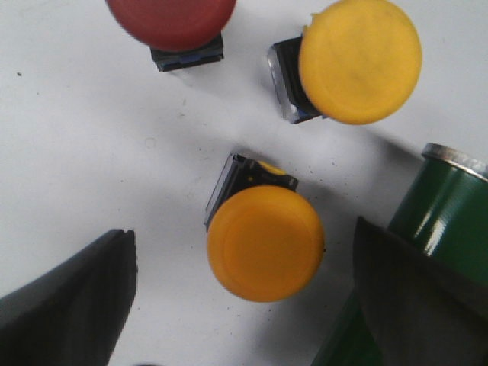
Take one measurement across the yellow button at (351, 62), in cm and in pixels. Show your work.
Physical size ≈ 3.8 cm
Endpoints: (299, 62), (421, 62)
Size in the image = 421 - 299 = 122 px
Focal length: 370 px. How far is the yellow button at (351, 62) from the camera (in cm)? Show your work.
Depth = focal length × physical size / size in the image = 370 × 3.8 / 122 = 11.5 cm
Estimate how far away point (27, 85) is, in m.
0.17
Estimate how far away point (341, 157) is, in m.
0.20
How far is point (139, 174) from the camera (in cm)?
18.6
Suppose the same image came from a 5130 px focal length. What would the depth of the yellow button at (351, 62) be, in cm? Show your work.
Depth = focal length × physical size / size in the image = 5130 × 3.8 / 122 = 159.8 cm
